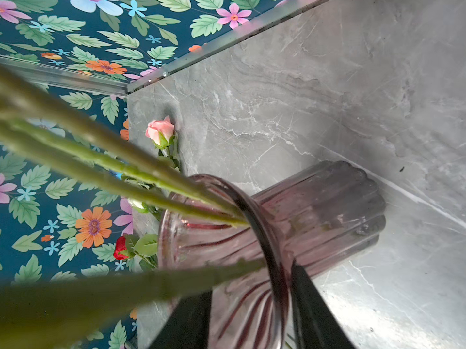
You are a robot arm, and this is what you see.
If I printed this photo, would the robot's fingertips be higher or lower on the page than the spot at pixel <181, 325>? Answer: Higher.
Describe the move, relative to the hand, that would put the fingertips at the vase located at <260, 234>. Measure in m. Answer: 0.007 metres right, 0.012 metres up and 0.012 metres forward.
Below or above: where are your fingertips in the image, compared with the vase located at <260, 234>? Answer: Below.
